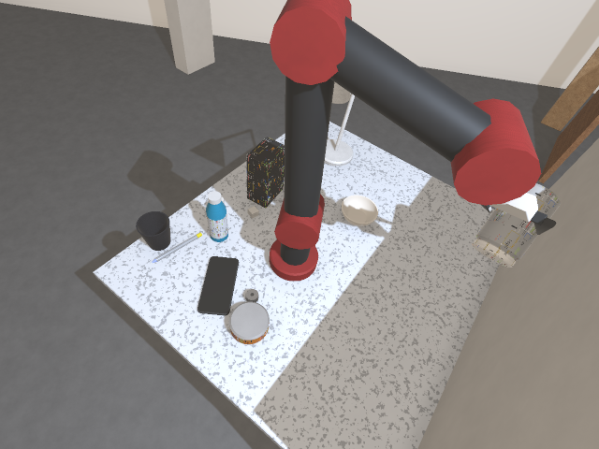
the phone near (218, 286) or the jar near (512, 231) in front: The jar
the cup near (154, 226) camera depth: 86.4 cm
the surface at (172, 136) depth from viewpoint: 219.8 cm
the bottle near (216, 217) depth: 81.3 cm
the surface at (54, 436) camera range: 119.8 cm
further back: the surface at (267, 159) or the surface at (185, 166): The surface at (185, 166)
